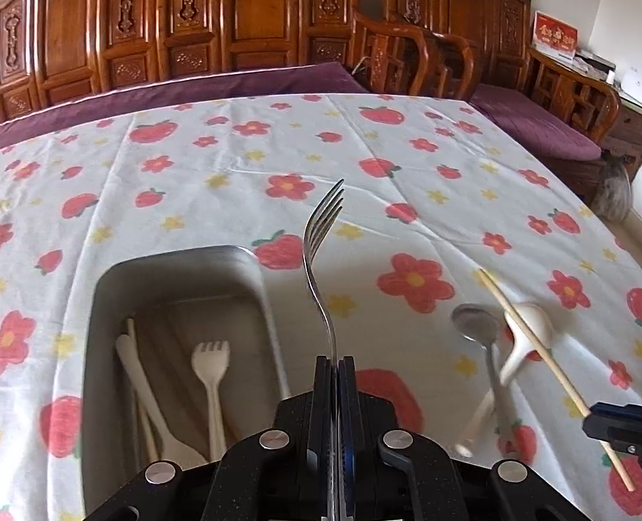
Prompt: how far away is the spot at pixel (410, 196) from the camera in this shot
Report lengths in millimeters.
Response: 418 millimeters

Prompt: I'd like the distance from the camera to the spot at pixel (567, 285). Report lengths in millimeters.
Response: 332 millimeters

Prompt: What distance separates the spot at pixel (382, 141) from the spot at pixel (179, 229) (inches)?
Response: 12.6 inches

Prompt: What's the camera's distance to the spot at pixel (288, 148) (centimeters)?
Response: 47.9 centimeters

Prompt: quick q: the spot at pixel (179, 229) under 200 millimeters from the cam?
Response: No

